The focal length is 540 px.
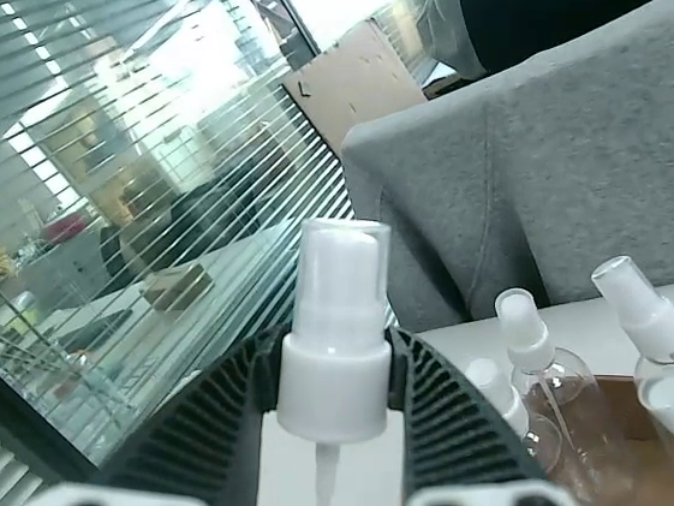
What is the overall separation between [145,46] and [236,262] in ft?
1.433

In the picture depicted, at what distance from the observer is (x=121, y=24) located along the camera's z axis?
3.257ft

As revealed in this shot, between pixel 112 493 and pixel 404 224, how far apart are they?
0.477m

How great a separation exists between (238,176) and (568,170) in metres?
0.815

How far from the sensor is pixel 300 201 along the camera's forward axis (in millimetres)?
1254

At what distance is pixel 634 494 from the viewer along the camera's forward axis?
305 millimetres

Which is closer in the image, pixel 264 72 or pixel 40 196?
pixel 40 196

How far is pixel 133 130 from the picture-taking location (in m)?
0.961

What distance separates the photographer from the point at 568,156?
16.17 inches

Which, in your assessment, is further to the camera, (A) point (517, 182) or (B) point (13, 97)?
(B) point (13, 97)

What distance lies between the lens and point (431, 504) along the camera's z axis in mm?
75

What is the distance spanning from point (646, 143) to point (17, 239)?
774 millimetres

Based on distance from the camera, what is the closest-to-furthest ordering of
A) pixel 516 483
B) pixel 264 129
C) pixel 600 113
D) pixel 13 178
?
pixel 516 483 → pixel 600 113 → pixel 13 178 → pixel 264 129

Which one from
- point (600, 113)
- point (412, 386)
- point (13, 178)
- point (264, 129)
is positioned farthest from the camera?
point (264, 129)

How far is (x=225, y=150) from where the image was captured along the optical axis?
1.119m

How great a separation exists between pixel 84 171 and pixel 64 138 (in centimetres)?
5.6

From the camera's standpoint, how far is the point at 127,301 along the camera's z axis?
0.879 m

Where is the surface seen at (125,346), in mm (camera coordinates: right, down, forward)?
(-333, 148, 858)

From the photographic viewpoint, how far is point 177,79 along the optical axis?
1063mm

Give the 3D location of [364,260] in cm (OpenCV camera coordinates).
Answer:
(0.6, 0.2, 12.3)

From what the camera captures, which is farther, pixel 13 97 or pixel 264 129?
pixel 264 129

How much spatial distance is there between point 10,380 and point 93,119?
0.430 m

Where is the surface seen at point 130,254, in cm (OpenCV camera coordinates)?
(-34.1, 0.2, 90.0)
